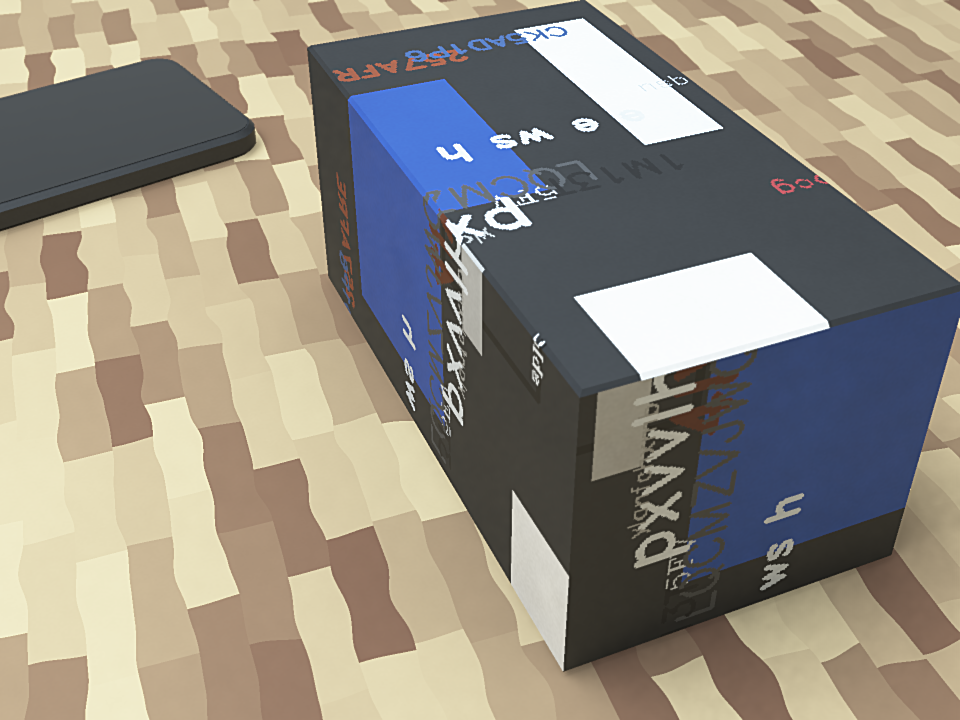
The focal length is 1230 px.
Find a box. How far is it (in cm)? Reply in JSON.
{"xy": [623, 320], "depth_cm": 19.6}
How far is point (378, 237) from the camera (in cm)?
26.6
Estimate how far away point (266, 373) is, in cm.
29.2
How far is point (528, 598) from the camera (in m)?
0.229
